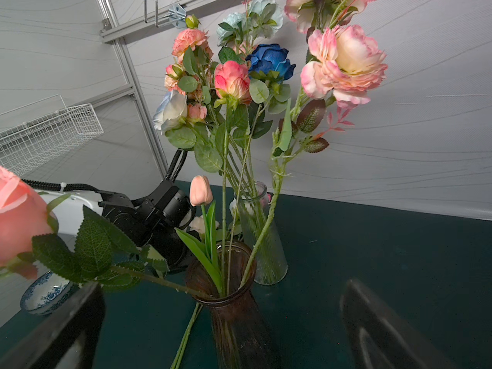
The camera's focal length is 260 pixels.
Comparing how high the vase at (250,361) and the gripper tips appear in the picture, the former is lower.
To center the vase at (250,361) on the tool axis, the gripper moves 1.7 inches to the right and 13.1 inches down.
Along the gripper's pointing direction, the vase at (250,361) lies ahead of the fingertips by 5.7 inches.
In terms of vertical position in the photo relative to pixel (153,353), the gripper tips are further up.
